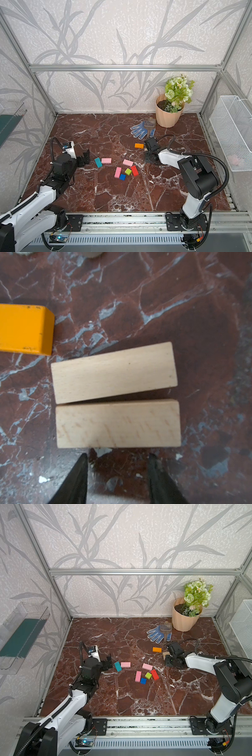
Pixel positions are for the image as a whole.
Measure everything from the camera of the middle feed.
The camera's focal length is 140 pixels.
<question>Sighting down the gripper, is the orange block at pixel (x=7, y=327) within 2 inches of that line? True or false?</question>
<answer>false</answer>
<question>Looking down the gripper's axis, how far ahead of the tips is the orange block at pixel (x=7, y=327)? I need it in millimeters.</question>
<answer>37 millimeters</answer>
